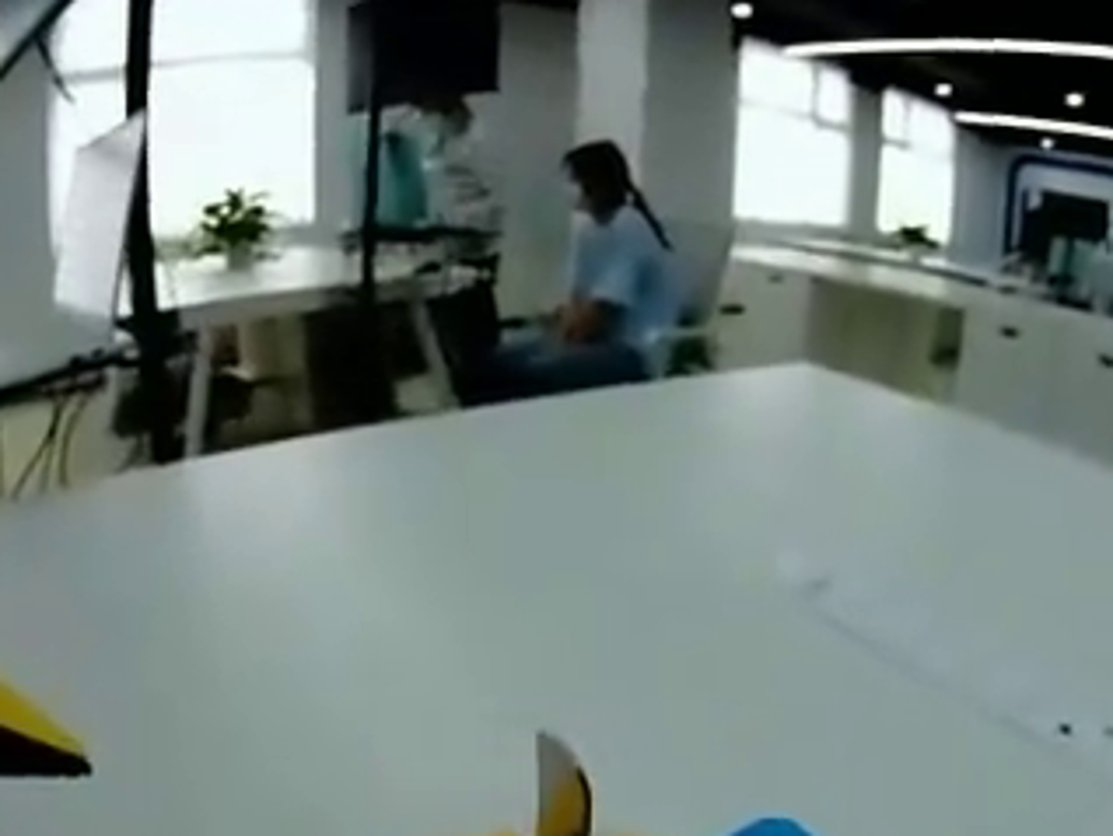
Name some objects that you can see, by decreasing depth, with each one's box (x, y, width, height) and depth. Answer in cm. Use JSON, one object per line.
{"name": "white cabinet", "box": [718, 259, 94, 108], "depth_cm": 316.0}
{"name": "green potted plant", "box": [189, 189, 84, 77], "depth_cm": 292.0}
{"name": "office chair", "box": [662, 220, 73, 154], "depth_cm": 223.5}
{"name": "white cabinet", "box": [952, 304, 108, 133], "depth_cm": 222.8}
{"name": "white desk", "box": [158, 248, 294, 210], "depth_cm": 201.2}

